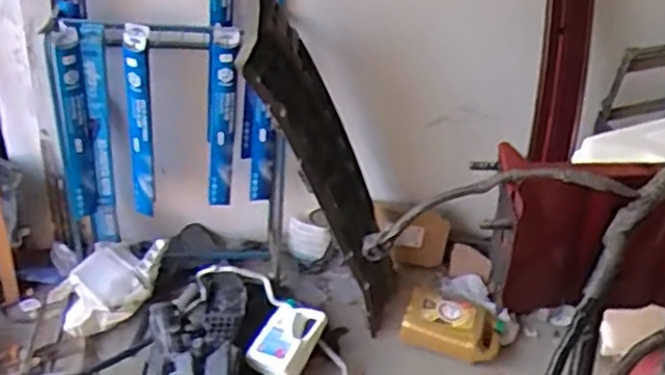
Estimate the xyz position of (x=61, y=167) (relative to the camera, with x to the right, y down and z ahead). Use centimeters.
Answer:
(-72.7, -5.3, 184.6)

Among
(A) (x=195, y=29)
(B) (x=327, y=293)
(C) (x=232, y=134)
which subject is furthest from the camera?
(B) (x=327, y=293)

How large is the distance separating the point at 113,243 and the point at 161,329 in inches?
13.32

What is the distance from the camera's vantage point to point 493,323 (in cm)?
198.3

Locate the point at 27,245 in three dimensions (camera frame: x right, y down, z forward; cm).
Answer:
(-88.8, 16.9, 201.1)

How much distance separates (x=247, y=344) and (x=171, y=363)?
0.203 meters

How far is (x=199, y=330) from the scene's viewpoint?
74.44 inches

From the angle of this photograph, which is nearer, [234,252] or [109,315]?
[109,315]

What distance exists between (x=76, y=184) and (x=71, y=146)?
115 millimetres

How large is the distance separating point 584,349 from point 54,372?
1607mm

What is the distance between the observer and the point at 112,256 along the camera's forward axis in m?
1.949

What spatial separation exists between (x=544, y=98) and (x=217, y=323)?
1108mm

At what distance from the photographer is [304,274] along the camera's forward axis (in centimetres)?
219.8

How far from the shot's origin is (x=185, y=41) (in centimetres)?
170.2

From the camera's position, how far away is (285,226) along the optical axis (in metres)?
2.203

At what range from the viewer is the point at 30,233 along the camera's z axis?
194.1 centimetres

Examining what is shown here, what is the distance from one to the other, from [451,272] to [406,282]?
15.3 centimetres

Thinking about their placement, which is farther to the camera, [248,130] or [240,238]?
[240,238]

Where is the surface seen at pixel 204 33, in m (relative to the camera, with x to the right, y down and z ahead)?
(-0.316, -0.380, 1.693)

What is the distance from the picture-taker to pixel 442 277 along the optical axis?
7.257ft

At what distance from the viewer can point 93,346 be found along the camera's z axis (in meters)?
1.911

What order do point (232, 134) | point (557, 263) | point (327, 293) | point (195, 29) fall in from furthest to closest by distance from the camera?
point (327, 293), point (232, 134), point (195, 29), point (557, 263)
